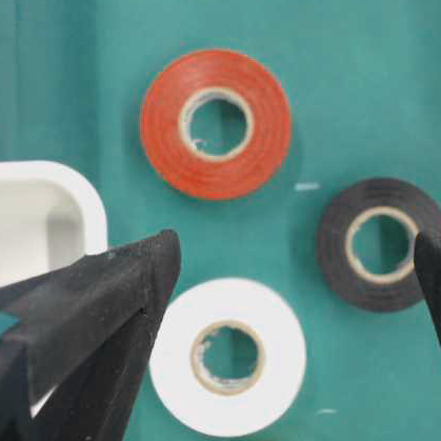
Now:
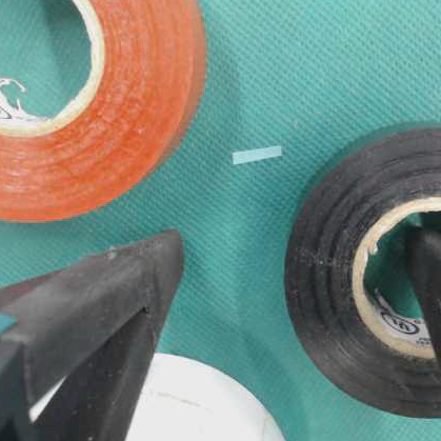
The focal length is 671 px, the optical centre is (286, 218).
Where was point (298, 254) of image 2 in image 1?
[324, 227]
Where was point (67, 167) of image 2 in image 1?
[227, 177]
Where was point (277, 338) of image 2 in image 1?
[306, 277]
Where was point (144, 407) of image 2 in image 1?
[243, 292]
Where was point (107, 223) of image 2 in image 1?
[232, 211]
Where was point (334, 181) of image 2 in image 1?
[343, 195]
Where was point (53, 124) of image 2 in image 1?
[225, 157]
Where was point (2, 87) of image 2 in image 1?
[196, 142]
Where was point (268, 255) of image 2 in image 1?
[306, 234]
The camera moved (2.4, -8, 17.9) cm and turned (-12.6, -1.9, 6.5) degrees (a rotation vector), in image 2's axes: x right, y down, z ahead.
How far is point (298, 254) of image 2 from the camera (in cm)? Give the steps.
Match in image 1: (324, 227)
Lens distortion: small
Without the rotation = (324, 227) rotated by (12.6, 1.9, -6.5) degrees = (340, 72)
Disparity in y = 72 − 254 = -182 px
Pixels from centre = 72 − 218 = -146 px
Depth = (focal length × move down − pixels from centre × move ahead) / disparity = (671 × (-8) − (-146) × 17.9) / (-182) = (-5368 − (-2613.4)) / (-182) = -2754.6 / (-182) = 15.1 cm
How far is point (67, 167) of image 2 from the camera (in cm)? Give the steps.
Match in image 1: (227, 177)
Lens distortion: small
Without the rotation = (227, 177) rotated by (12.6, 1.9, -6.5) degrees = (235, 31)
Disparity in x = 235 − 67 = 168 px
Pixels from centre = 235 − 286 = -51 px
Depth = (focal length × move right − pixels from centre × move ahead) / disparity = (671 × 2.4 − (-51) × 17.9) / 168 = (1610.4 − (-912.9)) / 168 = 2523.3 / 168 = 15.0 cm
